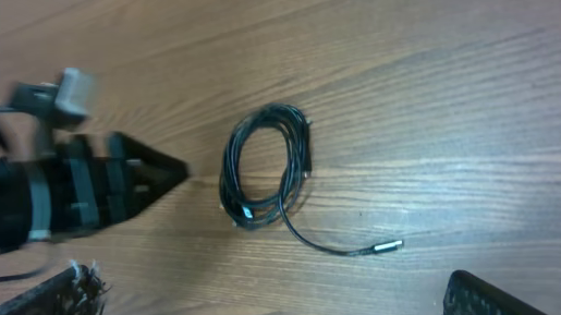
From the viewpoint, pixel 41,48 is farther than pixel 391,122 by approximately 0.350 m.
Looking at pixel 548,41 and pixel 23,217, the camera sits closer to pixel 23,217.
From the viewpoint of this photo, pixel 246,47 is 0.494 m away.
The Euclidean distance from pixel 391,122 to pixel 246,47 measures 0.231 m.
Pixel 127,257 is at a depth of 0.521 m.
